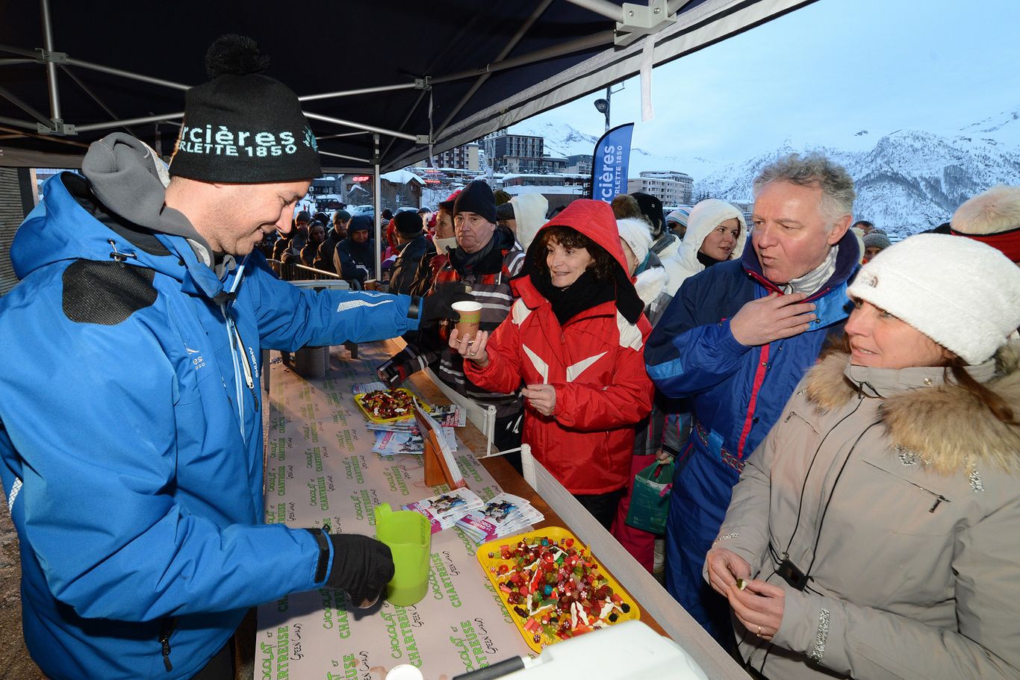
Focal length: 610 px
The depth gap between the black glove near (359, 567) and the farther black scarf near (573, 294) is 91.0 cm.
Between the spot at pixel (1009, 565) and the yellow candy tray near (553, 537), the distance is 86.5 cm.
Along the camera's viewing axis, the yellow candy tray near (553, 537) is 148.5 cm out.
From the viewpoint of this photo, the green plastic pitcher near (405, 552) is 122.8 cm away.
From where the picture was taken, the spot at pixel (110, 517) is about 87.8 cm away.
